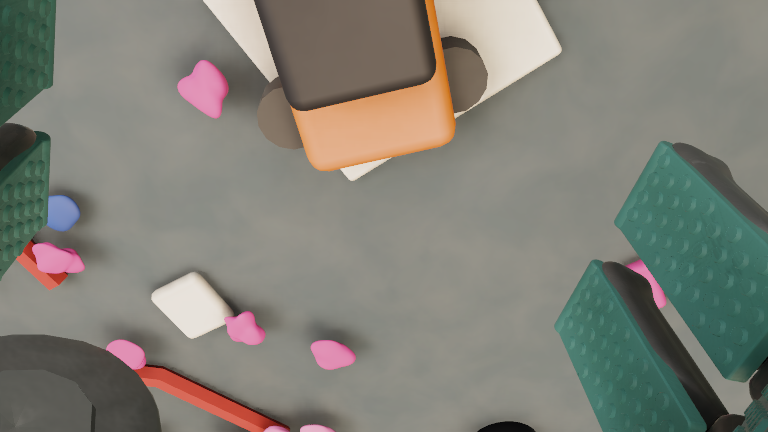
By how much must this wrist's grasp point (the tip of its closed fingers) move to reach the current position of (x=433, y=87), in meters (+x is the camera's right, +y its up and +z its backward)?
(0.031, 0.055, -0.185)

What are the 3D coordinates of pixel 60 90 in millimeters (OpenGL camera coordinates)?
(-175, 68, -348)

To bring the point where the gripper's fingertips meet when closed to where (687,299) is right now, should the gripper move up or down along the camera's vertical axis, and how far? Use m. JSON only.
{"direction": "down", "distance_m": 0.021}

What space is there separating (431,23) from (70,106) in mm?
203

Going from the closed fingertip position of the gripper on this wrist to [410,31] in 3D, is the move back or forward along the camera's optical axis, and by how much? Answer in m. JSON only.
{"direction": "forward", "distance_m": 0.135}

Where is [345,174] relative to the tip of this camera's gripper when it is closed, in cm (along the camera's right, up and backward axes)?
(-1.6, 1.7, -25.0)

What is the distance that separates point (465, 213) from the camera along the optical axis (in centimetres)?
40.3

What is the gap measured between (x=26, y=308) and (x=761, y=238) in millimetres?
445

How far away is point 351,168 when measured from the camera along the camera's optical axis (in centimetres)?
37.5

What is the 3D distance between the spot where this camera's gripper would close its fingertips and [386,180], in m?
0.260

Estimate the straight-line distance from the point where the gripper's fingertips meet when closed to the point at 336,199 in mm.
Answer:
265

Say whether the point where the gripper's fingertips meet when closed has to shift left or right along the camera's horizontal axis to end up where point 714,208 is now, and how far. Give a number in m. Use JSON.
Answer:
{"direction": "right", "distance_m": 0.063}

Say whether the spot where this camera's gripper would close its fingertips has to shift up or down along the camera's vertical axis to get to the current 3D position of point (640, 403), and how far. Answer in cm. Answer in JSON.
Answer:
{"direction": "down", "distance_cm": 4.1}

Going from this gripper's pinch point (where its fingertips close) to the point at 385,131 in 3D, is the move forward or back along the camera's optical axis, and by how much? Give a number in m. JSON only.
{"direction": "forward", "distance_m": 0.196}

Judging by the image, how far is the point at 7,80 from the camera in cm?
9.6

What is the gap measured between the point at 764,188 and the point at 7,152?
423 millimetres

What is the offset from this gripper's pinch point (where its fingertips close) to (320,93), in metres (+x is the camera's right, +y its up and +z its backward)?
(-0.021, 0.045, -0.147)

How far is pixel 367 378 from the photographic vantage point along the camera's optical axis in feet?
1.568

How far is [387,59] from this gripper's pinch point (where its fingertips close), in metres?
0.152

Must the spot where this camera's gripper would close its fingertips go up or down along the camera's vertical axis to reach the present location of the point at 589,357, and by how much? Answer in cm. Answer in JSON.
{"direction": "down", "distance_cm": 3.7}
